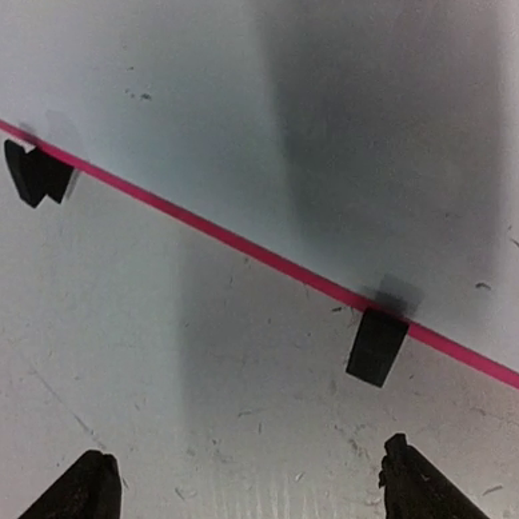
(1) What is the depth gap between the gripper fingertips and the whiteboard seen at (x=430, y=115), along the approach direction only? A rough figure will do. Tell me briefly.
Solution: 2 cm more.
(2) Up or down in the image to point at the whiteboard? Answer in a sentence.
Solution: It's up.
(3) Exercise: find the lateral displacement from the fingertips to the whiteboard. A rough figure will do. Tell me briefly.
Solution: 3 cm right, approximately.
